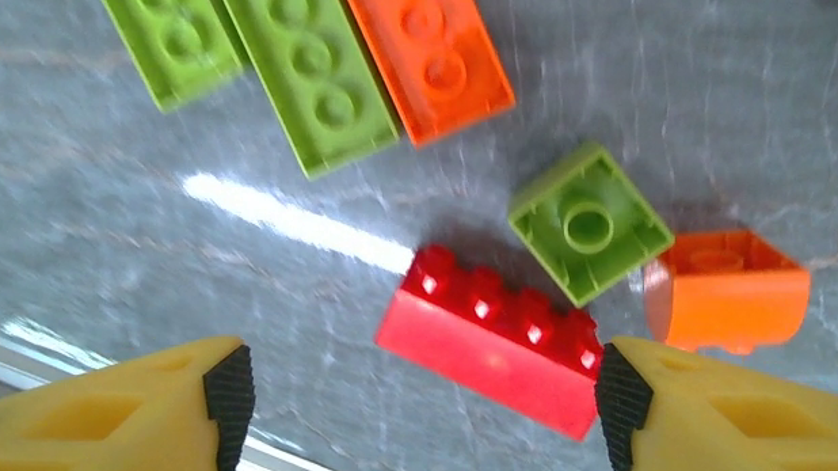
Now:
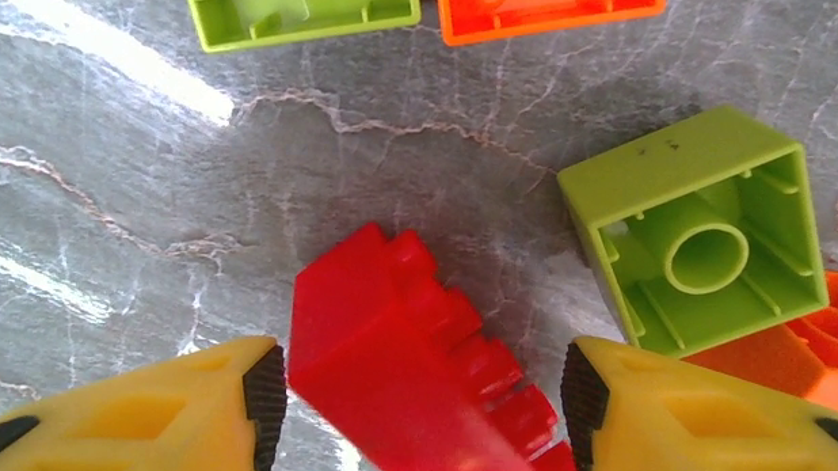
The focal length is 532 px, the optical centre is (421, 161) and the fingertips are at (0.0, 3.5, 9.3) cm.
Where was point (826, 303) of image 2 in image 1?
[672, 241]
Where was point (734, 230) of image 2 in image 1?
[596, 209]
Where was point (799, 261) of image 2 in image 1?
[646, 219]
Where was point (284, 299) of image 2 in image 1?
[376, 315]
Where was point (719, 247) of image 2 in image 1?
[598, 221]
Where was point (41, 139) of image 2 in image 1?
[241, 244]
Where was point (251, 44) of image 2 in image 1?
[329, 172]
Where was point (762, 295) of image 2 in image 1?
[639, 244]
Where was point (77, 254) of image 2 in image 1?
[264, 307]
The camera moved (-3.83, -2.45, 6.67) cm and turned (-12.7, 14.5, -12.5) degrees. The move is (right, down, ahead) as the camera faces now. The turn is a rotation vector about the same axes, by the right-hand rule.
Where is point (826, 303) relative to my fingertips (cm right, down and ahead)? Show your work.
Same point in image 1: (672, 241)
Lens distortion: small
Corrected for the turn = (672, 241) rotated by (12.7, -14.5, 12.5) degrees = (512, 155)
Parallax in x = 512 - 826 = -314 px
Pixels from centre = 512 - 421 = 91 px
Depth = (focal length · move right - pixels from centre · move ahead) / parallax = (532 · (-3.83) - 91 · 6.67) / (-314) = (-2037.56 - 606.97) / (-314) = -2644.53 / (-314) = 8.4 cm
Right of the camera = (x - centre x) · depth / focal length = (826 - 421) · 8.4 / 532 = 6.4 cm
Down from the camera = (y - centre y) · depth / focal length = (303 - 161) · 8.4 / 532 = 2.2 cm
Offset = (right, down, depth) - fingertips = (6.4, 2.2, 8.4) - (0.0, 3.5, 9.3) = (6.4, -1.3, -0.9) cm
Between the fingers? no
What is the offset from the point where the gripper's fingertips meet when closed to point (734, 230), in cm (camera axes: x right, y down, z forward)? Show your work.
Same point in image 1: (596, 209)
Lens distortion: small
Corrected for the turn = (596, 209) rotated by (12.7, -14.5, 12.5) degrees = (455, 112)
Parallax in x = 455 - 734 = -279 px
Pixels from centre = 455 - 421 = 34 px
Depth = (focal length · move right - pixels from centre · move ahead) / parallax = (532 · (-3.83) - 34 · 6.67) / (-279) = (-2037.56 - 226.78) / (-279) = -2264.34 / (-279) = 8.1 cm
Right of the camera = (x - centre x) · depth / focal length = (734 - 421) · 8.1 / 532 = 4.8 cm
Down from the camera = (y - centre y) · depth / focal length = (230 - 161) · 8.1 / 532 = 1.1 cm
Offset = (right, down, depth) - fingertips = (4.8, 1.1, 8.1) - (0.0, 3.5, 9.3) = (4.8, -2.4, -1.2) cm
Between the fingers? no
